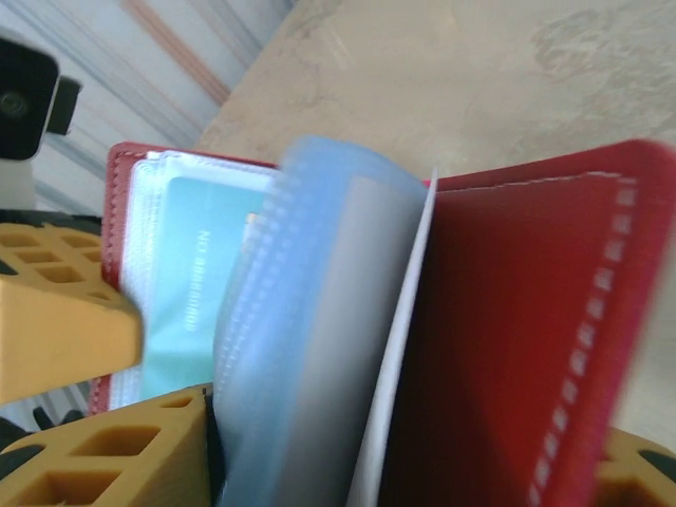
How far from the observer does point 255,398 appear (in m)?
0.069

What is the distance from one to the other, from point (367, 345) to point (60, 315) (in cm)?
8.7

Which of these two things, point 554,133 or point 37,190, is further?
point 37,190

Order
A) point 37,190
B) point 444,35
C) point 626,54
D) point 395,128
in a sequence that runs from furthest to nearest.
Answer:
point 37,190 → point 444,35 → point 395,128 → point 626,54

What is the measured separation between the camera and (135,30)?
61.0 centimetres

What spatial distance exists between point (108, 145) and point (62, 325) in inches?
24.46

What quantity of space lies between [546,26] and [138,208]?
44.8 centimetres

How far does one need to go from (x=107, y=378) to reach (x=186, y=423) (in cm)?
6.5

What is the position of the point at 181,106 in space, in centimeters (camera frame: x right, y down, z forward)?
(-25.8, -24.2, 69.1)

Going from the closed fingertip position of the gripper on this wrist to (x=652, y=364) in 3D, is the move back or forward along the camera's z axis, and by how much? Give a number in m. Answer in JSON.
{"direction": "forward", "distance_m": 0.154}

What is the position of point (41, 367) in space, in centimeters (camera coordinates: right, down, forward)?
(-7.8, 3.1, 10.9)

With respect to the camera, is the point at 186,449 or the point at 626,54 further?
the point at 626,54

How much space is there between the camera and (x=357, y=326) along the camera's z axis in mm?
70

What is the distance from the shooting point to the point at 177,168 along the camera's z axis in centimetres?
10.6

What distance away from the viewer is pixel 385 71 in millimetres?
506

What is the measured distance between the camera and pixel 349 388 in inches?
2.76

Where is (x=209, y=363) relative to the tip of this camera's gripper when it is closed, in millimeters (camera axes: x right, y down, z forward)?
(-34, -4, 17)

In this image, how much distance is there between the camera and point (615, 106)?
334 mm

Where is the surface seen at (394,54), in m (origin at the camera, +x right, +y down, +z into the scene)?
(0.073, -0.243, 0.511)

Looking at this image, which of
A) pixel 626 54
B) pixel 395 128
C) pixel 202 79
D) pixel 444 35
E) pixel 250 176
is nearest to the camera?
pixel 250 176

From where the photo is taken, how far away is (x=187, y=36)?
26.03 inches

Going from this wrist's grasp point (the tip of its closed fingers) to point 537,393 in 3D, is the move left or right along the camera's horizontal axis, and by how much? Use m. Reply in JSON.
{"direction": "right", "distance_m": 0.024}

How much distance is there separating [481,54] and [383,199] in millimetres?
440

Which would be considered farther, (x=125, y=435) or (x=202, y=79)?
(x=202, y=79)

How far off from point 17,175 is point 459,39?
45.1cm

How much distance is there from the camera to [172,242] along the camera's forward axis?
10.8 cm

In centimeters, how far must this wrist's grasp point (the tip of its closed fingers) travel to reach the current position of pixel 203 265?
4.8
